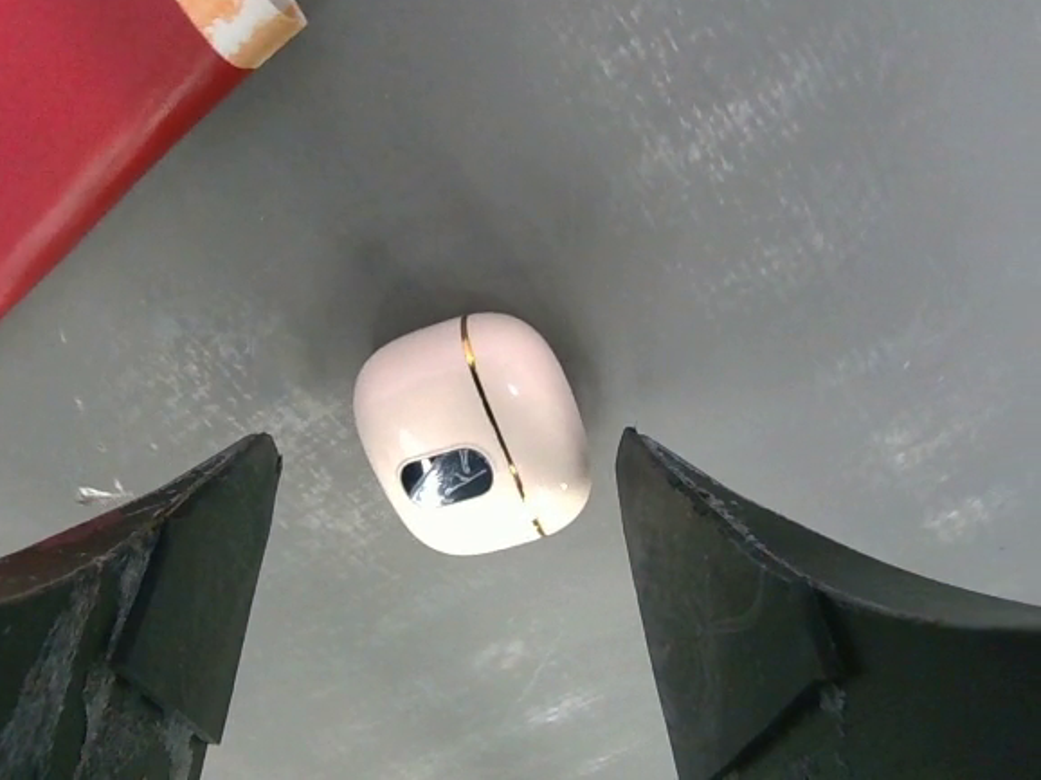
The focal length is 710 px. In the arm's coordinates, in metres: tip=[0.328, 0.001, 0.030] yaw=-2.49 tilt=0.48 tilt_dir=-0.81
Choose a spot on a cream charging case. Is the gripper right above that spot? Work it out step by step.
Cream charging case: at (470, 429)
Spot straight below the gripper: (446, 449)
Error right in the image ~ 0.005 m
Error up in the image ~ 0.009 m
Image right, in the arm's axes = (cos(yaw), sin(yaw)) = (cos(-2.49), sin(-2.49)) = (-0.795, -0.606)
Image up, in the arm's axes = (-sin(yaw), cos(yaw)) = (0.606, -0.795)
Move = error right * image right + error up * image up = 0.005 * (-0.795, -0.606) + 0.009 * (0.606, -0.795) = (0.001, -0.010) m
Target = tip + move = (0.328, 0.001) + (0.001, -0.010) = (0.329, -0.009) m
Distance to move = sqrt(0.001**2 + (-0.010)**2) = 0.010 m
Lined up (within 0.02 m)? 0.010 < 0.02, so yes
